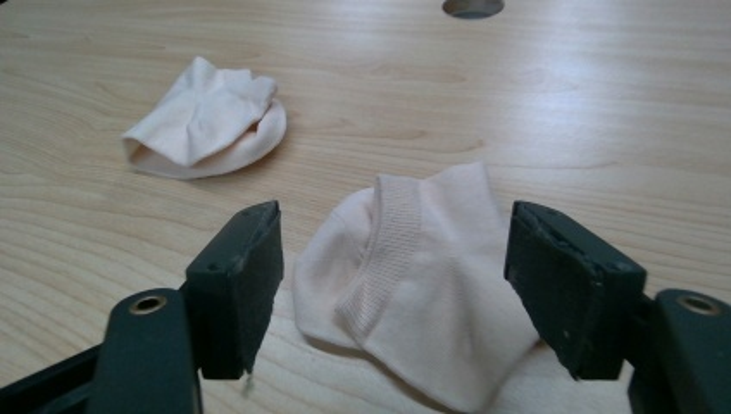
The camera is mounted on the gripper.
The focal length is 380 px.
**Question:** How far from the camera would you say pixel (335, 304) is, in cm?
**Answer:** 16.0 cm.

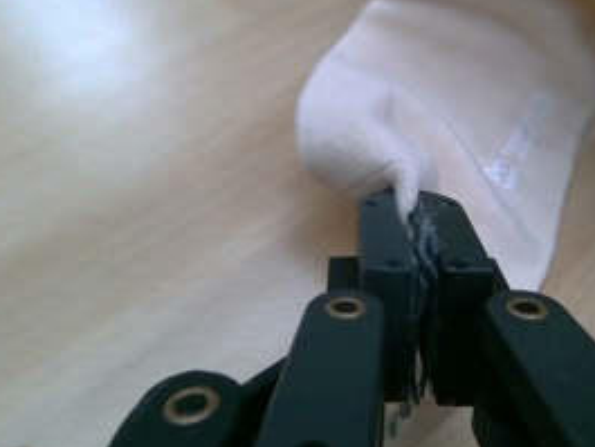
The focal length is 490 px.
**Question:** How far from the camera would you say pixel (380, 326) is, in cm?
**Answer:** 6.7 cm.

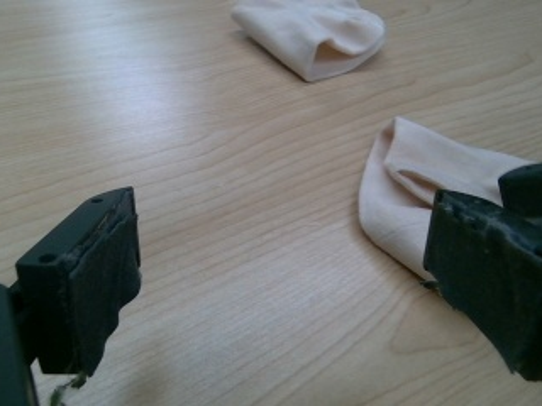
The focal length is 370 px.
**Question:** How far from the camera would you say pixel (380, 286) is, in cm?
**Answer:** 14.9 cm.

